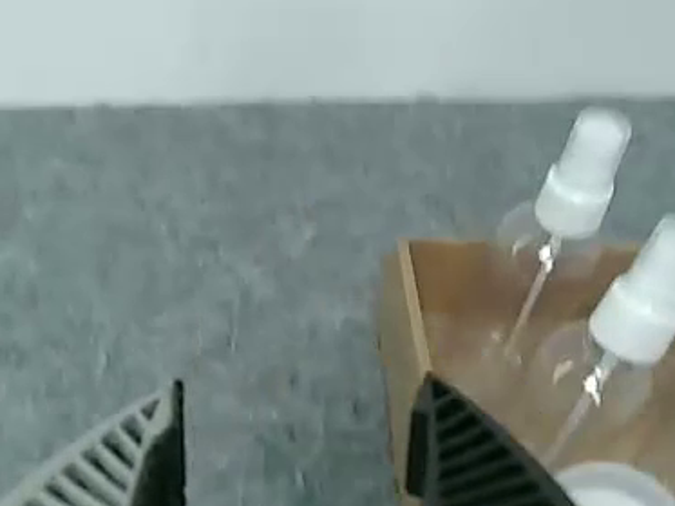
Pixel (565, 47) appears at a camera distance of 0.512 m.
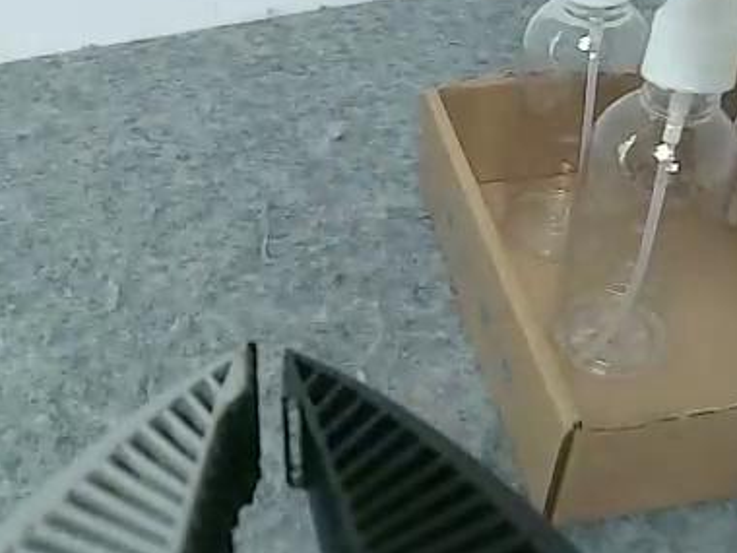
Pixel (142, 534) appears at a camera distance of 0.092 m.
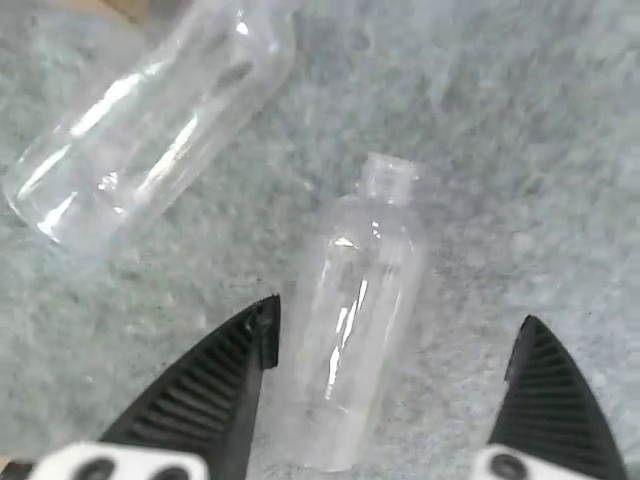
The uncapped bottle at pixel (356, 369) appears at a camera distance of 0.191 m.
